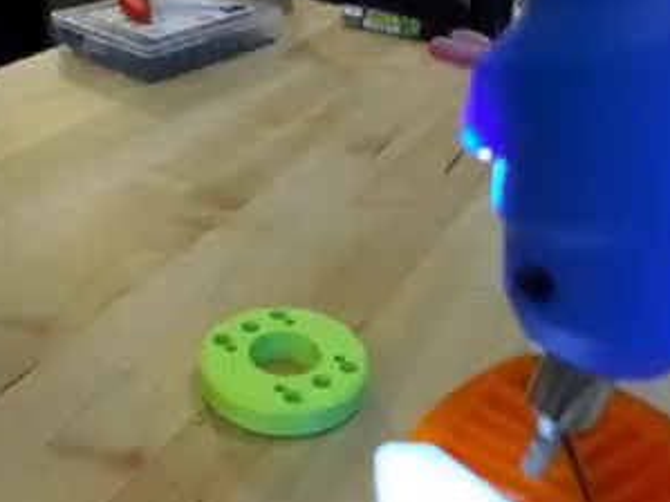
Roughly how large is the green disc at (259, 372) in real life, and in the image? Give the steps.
True size ≈ 8.4 cm
Edges: (200, 372), (366, 372)
Apparent size = 366 - 200 = 166 px
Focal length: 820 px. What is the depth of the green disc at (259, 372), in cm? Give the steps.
Depth = focal length × true size / apparent size = 820 × 8.4 / 166 = 41.5 cm
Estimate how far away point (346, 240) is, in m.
0.560
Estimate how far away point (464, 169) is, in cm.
66.9
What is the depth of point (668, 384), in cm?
46.7
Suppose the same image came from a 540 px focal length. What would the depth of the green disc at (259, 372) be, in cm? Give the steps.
Depth = focal length × true size / apparent size = 540 × 8.4 / 166 = 27.3 cm
